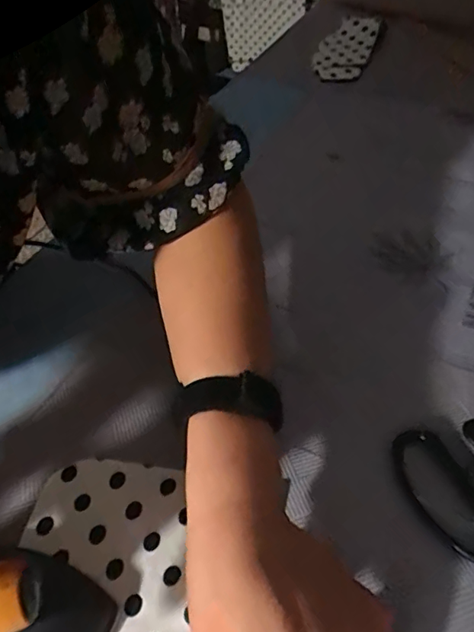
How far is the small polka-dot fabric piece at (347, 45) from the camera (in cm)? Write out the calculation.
Edges: (362, 16), (330, 82)
Real span ≈ 12.7 cm
Span in pixels = sqrt((362 - 330)^2 + (82 - 16)^2) = 73 px
Focal length ≈ 490 px
Distance from the camera = focal length * real span / span in pixels = 490 * 12.7 / 73 = 85.2 cm
